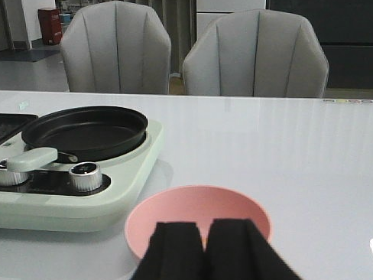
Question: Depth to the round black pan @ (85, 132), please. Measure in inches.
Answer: It's 21.8 inches away.

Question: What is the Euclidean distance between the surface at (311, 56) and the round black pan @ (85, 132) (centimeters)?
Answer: Looks like 87.9 centimeters.

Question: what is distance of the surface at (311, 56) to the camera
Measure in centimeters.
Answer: It's about 119.6 centimeters away.

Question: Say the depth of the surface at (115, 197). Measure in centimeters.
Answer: 38.2 centimeters or so.

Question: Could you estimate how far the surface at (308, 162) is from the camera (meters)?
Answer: Its depth is about 0.574 meters.

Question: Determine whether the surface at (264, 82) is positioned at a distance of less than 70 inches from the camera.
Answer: Yes.

